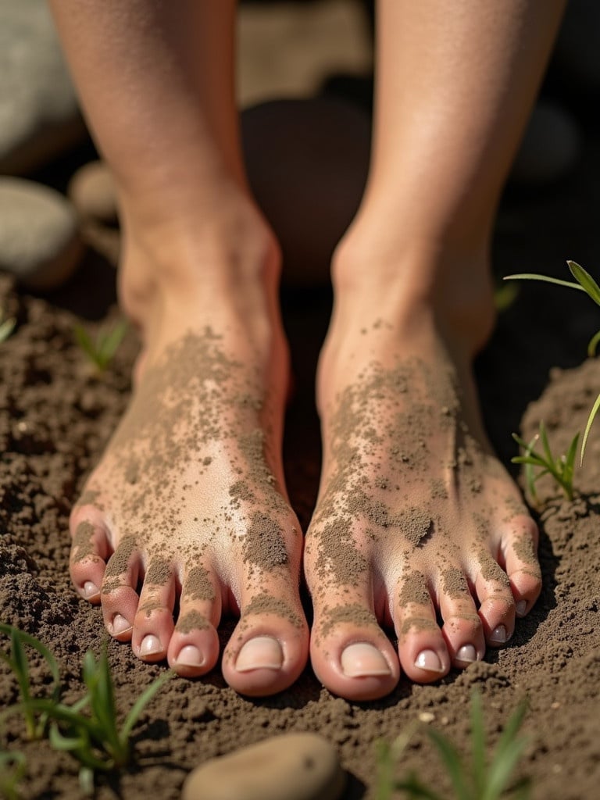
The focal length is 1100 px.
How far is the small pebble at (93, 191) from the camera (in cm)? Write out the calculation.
Edges: (97, 161), (97, 220)
Real size: about 3.4 cm
Apparent size = 220 - 161 = 59 px
Distance from the camera = focal length * real size / apparent size = 1100 * 3.4 / 59 = 63.4 cm
